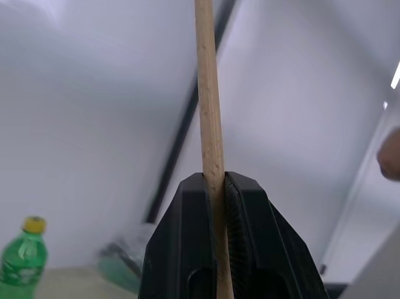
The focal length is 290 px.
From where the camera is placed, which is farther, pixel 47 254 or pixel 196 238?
pixel 47 254

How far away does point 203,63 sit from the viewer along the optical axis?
0.105 metres

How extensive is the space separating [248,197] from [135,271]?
0.610m

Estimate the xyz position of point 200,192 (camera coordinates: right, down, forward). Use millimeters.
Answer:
(0, 12, 78)

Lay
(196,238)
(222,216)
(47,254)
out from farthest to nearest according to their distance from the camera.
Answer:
(47,254)
(222,216)
(196,238)

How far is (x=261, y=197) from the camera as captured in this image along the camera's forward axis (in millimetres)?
77

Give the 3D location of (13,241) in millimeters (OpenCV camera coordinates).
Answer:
(-271, 134, 409)

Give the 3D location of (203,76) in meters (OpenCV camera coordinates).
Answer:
(0.001, -0.025, 0.104)

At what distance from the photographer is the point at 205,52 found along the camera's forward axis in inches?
4.13

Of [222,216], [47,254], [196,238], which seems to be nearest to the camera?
[196,238]

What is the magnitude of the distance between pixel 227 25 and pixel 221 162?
2.478ft

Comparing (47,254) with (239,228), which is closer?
(239,228)

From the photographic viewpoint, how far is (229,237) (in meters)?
0.083

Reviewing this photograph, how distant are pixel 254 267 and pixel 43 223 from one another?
44.3 cm

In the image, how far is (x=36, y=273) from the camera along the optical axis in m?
0.417

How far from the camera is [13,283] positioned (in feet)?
1.315

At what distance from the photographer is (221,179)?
0.093 metres

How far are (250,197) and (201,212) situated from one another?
1.4 cm

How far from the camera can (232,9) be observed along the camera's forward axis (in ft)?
2.518

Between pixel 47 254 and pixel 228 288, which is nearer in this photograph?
pixel 228 288

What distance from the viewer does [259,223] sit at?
0.225ft

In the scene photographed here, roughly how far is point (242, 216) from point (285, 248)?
1.2 cm
